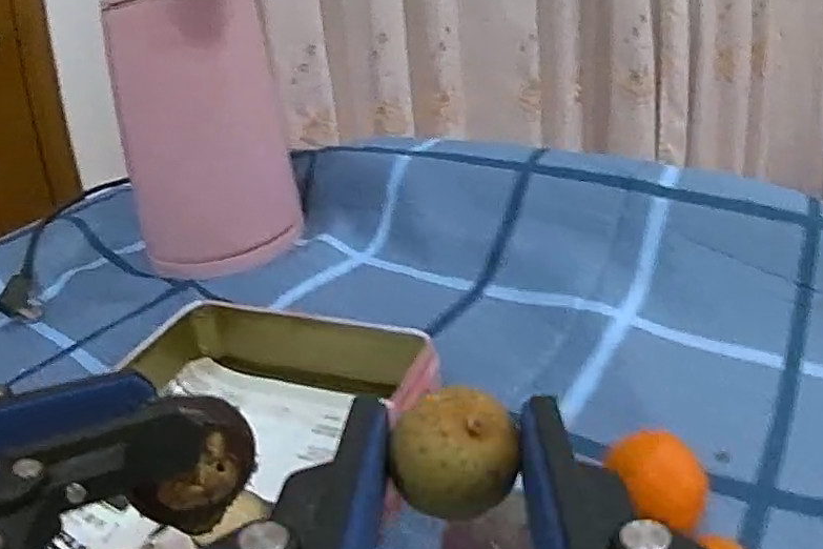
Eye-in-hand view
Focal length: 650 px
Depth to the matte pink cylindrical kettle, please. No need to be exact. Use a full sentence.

From the lens, the matte pink cylindrical kettle is about 43 cm away.

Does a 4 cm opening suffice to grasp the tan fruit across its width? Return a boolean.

True

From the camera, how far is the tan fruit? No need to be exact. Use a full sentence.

The depth of the tan fruit is 11 cm.

